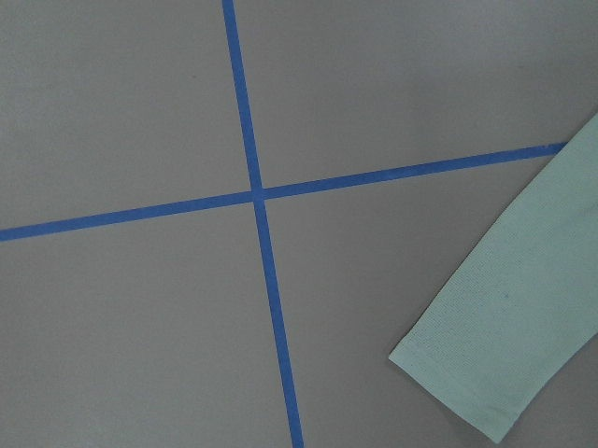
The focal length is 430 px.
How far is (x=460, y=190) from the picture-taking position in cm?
39.4

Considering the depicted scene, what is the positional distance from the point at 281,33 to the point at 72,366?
34.9cm

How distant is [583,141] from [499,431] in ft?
0.90

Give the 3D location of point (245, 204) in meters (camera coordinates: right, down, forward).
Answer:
(-0.048, -0.019, 0.388)

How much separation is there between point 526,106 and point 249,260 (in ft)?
0.95

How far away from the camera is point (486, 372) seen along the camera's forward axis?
0.39 meters

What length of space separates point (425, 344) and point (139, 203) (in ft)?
0.93

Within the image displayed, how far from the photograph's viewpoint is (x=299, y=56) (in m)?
0.40

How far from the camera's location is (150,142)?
0.39m

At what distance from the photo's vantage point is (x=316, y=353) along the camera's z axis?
0.38 m

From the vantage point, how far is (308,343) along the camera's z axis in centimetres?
38.4

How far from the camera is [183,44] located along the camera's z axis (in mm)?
392

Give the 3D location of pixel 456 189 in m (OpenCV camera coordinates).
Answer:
(0.142, -0.034, 0.394)

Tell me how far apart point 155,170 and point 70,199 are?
0.258ft

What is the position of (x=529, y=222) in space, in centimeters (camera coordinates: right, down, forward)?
(20.9, -0.4, 39.4)

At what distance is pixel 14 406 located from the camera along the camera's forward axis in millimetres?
375

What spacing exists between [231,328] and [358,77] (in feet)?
0.83

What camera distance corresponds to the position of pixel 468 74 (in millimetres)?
399
